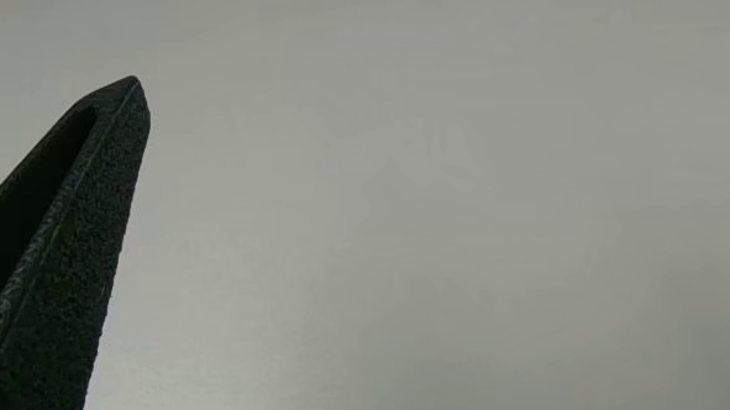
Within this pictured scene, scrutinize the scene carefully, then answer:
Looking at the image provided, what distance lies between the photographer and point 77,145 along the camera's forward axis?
0.106 metres

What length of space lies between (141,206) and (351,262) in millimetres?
83

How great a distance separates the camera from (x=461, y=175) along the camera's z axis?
0.297m

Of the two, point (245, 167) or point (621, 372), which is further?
point (245, 167)

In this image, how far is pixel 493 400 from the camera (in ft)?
0.777

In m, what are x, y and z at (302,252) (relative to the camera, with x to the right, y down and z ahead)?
(-0.021, 0.016, 0.278)

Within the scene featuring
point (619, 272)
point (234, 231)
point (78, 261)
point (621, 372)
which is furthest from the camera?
point (234, 231)

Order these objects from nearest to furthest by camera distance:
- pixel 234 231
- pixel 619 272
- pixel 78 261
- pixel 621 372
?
pixel 78 261 < pixel 621 372 < pixel 619 272 < pixel 234 231

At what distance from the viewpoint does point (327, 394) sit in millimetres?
242

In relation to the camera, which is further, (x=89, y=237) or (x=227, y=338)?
(x=227, y=338)

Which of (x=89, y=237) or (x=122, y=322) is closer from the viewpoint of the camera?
(x=89, y=237)

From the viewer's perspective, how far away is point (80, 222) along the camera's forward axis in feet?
0.322

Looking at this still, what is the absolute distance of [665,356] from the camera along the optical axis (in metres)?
0.241

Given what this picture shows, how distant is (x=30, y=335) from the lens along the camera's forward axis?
0.279 ft

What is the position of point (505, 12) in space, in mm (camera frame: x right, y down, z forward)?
(67, -91, 367)

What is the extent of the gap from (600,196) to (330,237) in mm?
98

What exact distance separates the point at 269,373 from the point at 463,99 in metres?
0.141

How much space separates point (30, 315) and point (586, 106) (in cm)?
26.9

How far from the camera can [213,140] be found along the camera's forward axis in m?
0.319

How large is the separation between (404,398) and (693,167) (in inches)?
5.57

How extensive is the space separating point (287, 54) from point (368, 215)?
10.4 centimetres

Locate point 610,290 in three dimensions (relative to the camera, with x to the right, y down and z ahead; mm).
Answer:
(80, 28, 258)

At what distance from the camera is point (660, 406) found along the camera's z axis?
230mm
